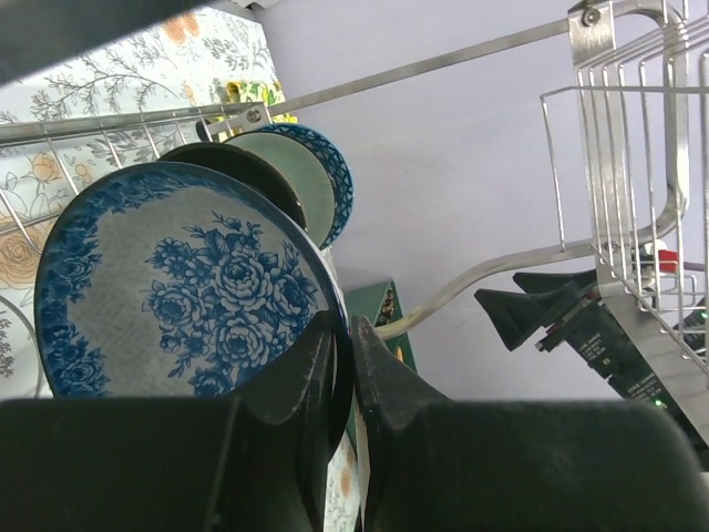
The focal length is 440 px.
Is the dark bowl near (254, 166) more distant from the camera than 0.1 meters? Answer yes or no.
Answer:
yes
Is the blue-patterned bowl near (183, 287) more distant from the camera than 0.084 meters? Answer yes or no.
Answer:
yes
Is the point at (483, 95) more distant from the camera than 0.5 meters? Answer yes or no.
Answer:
yes
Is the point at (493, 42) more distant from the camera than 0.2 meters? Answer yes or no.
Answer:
yes
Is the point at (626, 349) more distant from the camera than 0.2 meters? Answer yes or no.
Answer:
yes
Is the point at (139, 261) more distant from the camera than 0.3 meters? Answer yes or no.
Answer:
no
